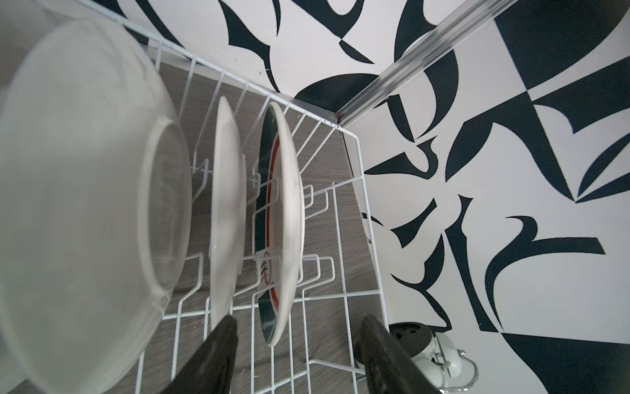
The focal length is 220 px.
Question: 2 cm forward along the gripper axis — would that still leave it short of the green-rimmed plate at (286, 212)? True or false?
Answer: true

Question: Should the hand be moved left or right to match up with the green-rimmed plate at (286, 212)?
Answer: left

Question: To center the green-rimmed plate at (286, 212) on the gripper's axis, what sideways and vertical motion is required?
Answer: left: 1.5 cm, up: 2.5 cm

